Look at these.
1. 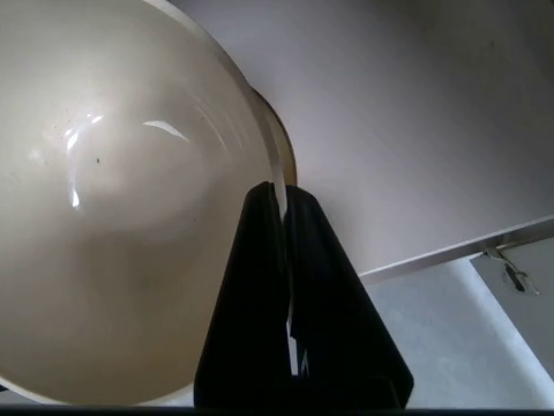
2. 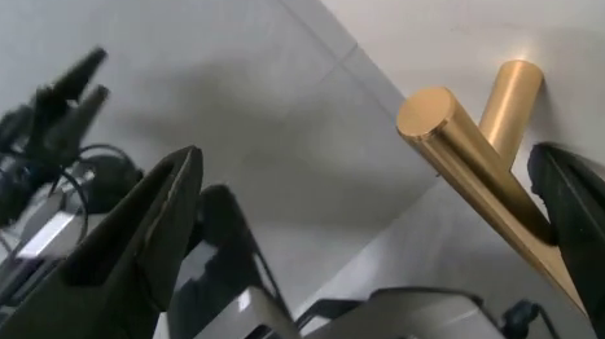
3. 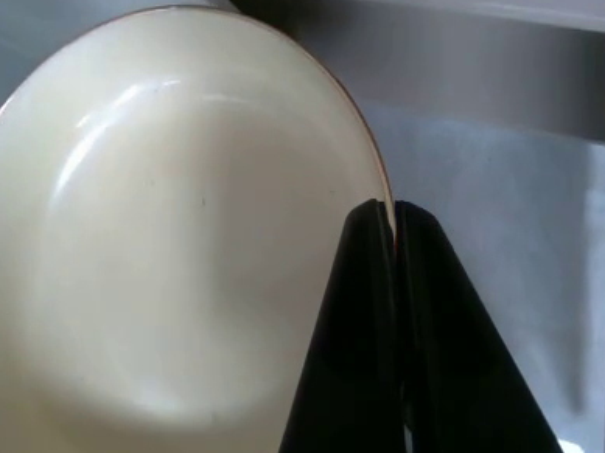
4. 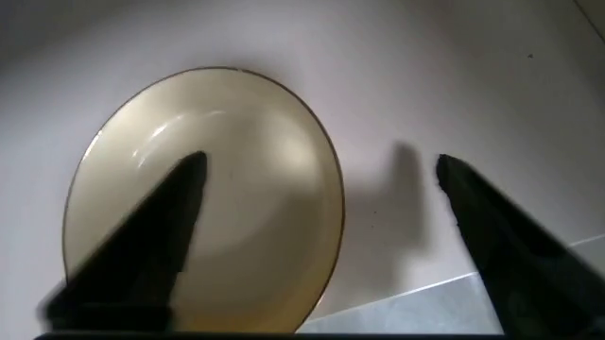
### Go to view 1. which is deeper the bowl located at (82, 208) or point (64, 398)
The bowl located at (82, 208)

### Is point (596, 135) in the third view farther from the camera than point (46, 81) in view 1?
Yes

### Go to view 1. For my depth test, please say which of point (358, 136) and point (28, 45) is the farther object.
Point (358, 136)

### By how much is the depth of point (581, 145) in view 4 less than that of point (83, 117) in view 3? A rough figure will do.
45mm

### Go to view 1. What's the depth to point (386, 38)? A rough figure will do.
197mm

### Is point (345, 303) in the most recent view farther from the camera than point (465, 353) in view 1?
No

